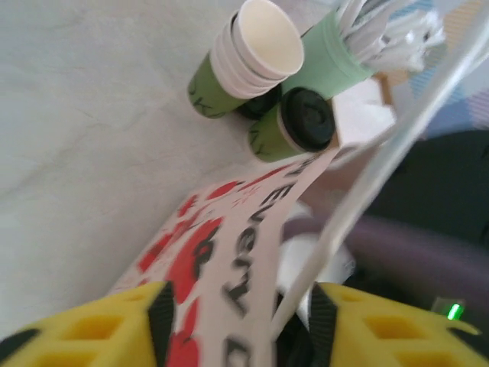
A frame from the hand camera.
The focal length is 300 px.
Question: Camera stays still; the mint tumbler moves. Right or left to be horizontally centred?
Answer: Left

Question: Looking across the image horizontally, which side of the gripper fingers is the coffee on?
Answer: Right

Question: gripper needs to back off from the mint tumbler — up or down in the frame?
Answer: Down

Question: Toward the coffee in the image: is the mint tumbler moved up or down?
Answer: Down

